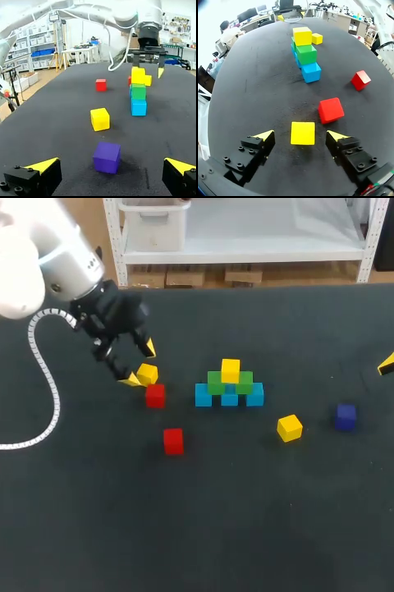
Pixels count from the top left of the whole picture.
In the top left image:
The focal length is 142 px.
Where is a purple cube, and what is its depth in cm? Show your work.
Location: (107, 157)
Edge pixels: (93, 156), (119, 159)
Apparent size = √((119 − 93)² + (159 − 156)²) = 26 px
True size ≈ 3.3 cm
Depth = focal length × true size ÷ apparent size = 142 × 3.3 ÷ 26 = 18.0 cm
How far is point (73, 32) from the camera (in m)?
4.032
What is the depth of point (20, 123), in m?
0.281
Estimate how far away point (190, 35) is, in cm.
390.8
